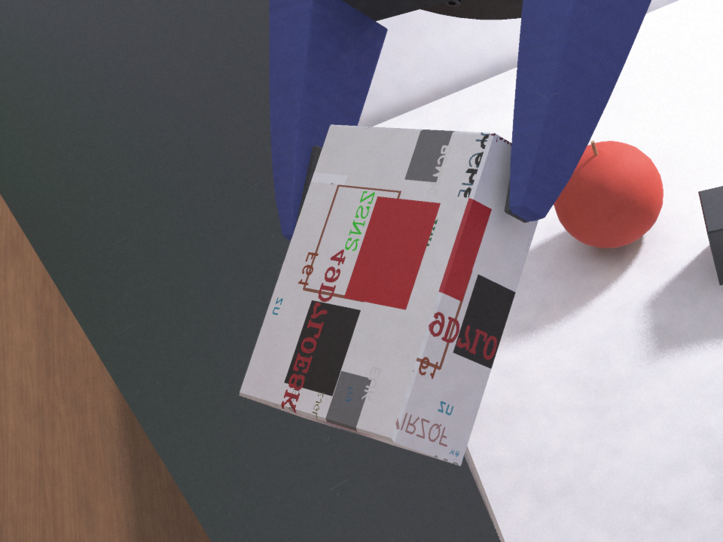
estimated depth of the box near x=395, y=287 (m) = 0.364
depth of the spot at pixel x=510, y=459 (m) = 0.810
straight-line distance the box near x=395, y=287 to the spot at pixel x=117, y=126 (m) = 3.088
depth to the spot at pixel x=219, y=215 (m) = 2.927
measured depth of the spot at pixel x=605, y=92 (m) = 0.363
est. distance the spot at pixel x=228, y=103 to the spot at pixel x=219, y=215 (m) = 0.446
